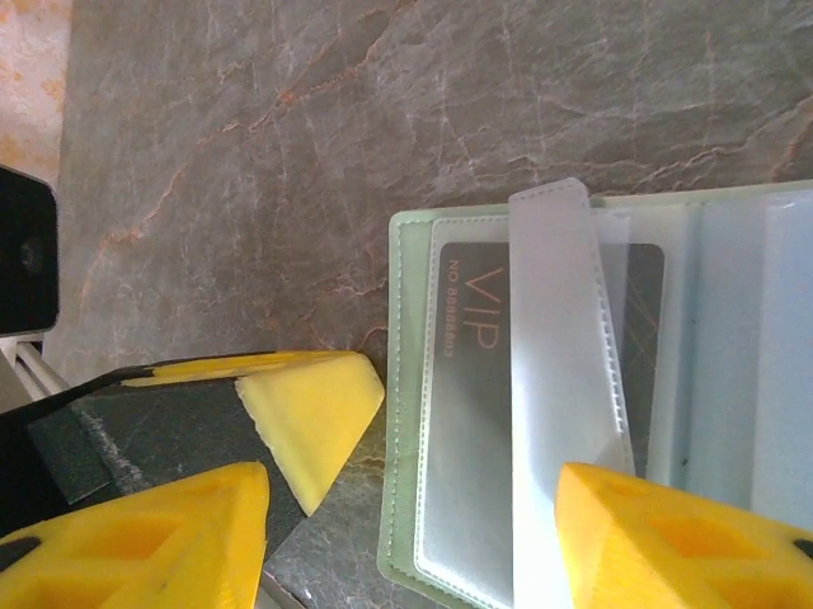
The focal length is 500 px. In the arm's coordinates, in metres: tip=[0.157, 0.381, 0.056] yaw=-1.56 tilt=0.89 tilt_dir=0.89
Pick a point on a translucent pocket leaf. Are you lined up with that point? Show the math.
Translucent pocket leaf: pixel (565, 382)
Where the gripper would land if lowered straight down: (500, 458)
Error right in the image ≈ 0.017 m
Error up in the image ≈ 0.019 m
Image right, in the arm's axes = (cos(yaw), sin(yaw)) = (cos(-1.56), sin(-1.56)) = (0.011, -1.000)
Image up, in the arm's axes = (-sin(yaw), cos(yaw)) = (1.000, 0.011)
Move = error right × image right + error up × image up = 0.017 × (0.011, -1.000) + 0.019 × (1.000, 0.011) = (0.019, -0.017) m
Goal = tip + move = (0.157, 0.381) + (0.019, -0.017) = (0.176, 0.364) m
Length of the move = √(0.019² + (-0.017)²) = 0.025 m
Lined up (within 0.02 m)? 0.025 ≥ 0.02, so no
